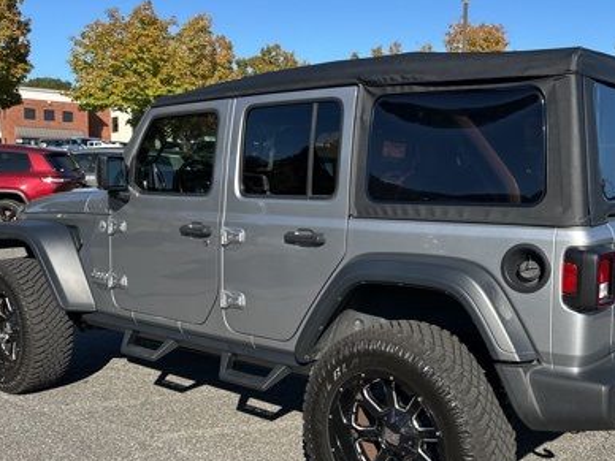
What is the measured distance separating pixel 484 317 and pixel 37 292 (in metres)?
3.02

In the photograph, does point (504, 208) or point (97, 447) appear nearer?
point (504, 208)

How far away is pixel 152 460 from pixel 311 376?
116cm

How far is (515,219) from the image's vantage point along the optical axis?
2.85 meters

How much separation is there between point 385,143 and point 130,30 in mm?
34837

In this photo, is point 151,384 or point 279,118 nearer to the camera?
point 279,118

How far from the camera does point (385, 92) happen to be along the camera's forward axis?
10.8 ft

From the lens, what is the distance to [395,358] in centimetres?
292

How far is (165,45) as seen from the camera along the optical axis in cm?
3643

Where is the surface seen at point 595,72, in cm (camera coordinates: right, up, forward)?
(113, 62, 296)

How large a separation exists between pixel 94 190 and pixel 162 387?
4.50ft

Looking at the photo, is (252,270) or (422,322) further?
(252,270)

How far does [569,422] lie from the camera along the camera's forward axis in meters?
2.76

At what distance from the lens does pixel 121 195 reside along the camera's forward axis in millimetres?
4427

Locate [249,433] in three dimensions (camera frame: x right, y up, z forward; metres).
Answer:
(-0.32, -1.13, 4.24)

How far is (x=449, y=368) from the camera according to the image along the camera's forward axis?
2.83m

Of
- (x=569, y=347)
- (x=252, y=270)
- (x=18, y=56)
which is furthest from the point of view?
(x=18, y=56)

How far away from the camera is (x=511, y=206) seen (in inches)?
113

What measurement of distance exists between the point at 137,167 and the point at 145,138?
172mm

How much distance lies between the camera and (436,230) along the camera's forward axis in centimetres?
303

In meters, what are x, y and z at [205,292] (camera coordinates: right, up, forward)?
(-0.52, -0.32, 3.94)

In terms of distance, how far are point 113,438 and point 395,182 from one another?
219 centimetres

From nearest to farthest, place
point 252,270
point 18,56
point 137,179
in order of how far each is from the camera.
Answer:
point 252,270, point 137,179, point 18,56
